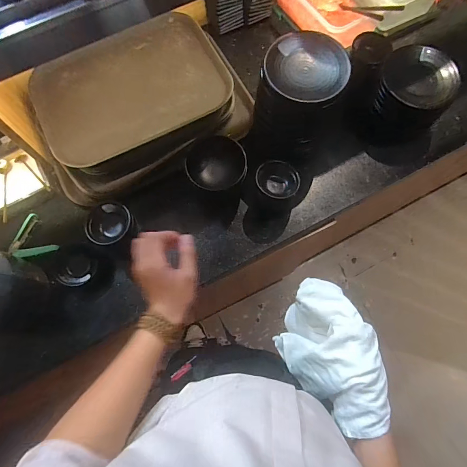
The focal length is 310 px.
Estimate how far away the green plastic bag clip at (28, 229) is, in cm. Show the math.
Endpoints: (7, 253), (59, 247)
True size ≈ 10.4 cm
Apparent size = √((59 - 7)² + (253 - 247)²) = 52 px
Distance = focal length × true size / apparent size = 310 × 10.4 / 52 = 62.0 cm
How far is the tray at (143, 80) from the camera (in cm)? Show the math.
Endpoints: (41, 129), (217, 53)
True size ≈ 41.3 cm
Apparent size = √((217 - 41)² + (129 - 53)²) = 192 px
Distance = focal length × true size / apparent size = 310 × 41.3 / 192 = 66.7 cm
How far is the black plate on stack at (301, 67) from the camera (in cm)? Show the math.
Endpoints: (262, 66), (351, 66)
True size ≈ 14.7 cm
Apparent size = 351 - 262 = 89 px
Distance = focal length × true size / apparent size = 310 × 14.7 / 89 = 51.2 cm
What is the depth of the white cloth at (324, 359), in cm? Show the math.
Endpoints: (289, 306), (389, 429)
True size ≈ 25.7 cm
Apparent size = √((389 - 289)² + (429 - 306)²) = 159 px
Distance = focal length × true size / apparent size = 310 × 25.7 / 159 = 50.1 cm
